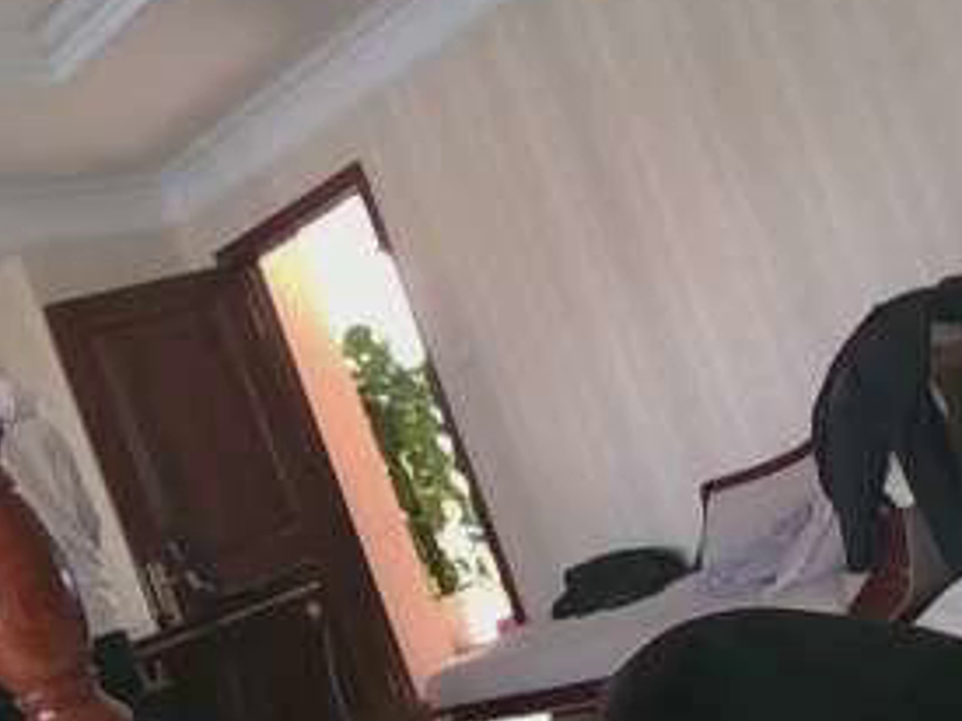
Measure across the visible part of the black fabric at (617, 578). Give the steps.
Physical span ≈ 40.8 cm
Edge pixels: (562, 597), (681, 557)
Span in pixels = √((681 − 562)² + (597 − 557)²) = 126 px
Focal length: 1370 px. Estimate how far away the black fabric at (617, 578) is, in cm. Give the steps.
Depth = focal length × physical span ÷ span in pixels = 1370 × 40.8 ÷ 126 = 443.6 cm
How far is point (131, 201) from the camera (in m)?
5.48
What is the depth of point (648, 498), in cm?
447.9
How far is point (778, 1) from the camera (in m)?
3.79
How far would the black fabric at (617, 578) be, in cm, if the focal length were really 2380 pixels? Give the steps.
Depth = focal length × physical span ÷ span in pixels = 2380 × 40.8 ÷ 126 = 770.7 cm
